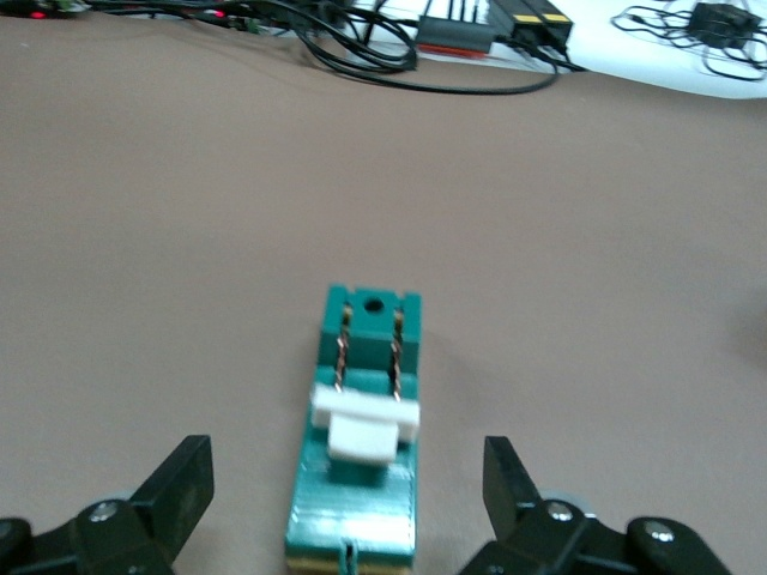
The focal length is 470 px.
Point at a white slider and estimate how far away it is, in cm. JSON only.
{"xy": [366, 424], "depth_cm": 16.0}
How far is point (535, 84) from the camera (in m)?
0.492
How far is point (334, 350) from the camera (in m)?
0.187
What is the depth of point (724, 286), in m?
0.294
